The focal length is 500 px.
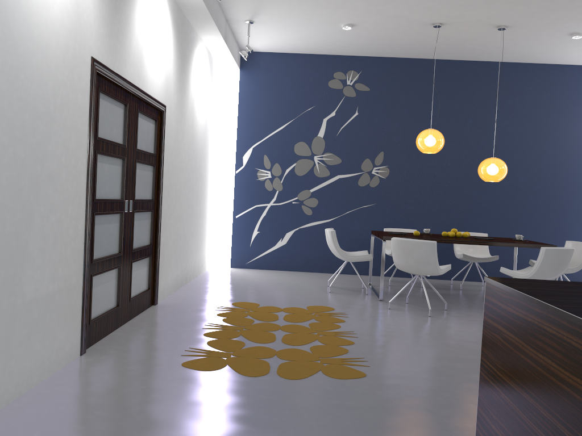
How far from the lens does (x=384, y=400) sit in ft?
9.78

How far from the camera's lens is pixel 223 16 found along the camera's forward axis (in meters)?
6.49

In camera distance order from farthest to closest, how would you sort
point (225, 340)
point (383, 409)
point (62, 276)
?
point (225, 340) > point (62, 276) > point (383, 409)

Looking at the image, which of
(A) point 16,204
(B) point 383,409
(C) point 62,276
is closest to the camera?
(A) point 16,204

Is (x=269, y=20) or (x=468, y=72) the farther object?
(x=468, y=72)

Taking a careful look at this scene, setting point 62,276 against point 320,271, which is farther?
point 320,271

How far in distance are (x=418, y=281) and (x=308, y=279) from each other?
1738mm

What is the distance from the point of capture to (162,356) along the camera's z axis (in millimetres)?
3580

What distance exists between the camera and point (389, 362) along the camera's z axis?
12.2ft

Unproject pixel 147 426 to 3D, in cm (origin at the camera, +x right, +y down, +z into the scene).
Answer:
(-71, 103, 250)

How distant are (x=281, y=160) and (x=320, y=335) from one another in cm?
424

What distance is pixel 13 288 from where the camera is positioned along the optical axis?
2.65 meters

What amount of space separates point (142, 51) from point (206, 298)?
2690mm

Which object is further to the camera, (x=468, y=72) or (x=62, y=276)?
(x=468, y=72)

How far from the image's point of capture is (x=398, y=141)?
8.03 meters

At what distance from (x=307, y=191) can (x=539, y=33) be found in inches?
153

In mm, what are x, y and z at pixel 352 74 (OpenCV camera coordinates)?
(972, -2293, 8020)

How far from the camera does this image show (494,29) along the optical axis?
654cm

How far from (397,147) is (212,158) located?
2.92 metres

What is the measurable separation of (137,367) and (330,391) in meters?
1.28

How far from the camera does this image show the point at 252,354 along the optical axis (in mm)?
3714

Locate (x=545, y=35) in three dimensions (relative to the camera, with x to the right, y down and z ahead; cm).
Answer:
(336, -241, 665)

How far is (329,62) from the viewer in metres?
8.03
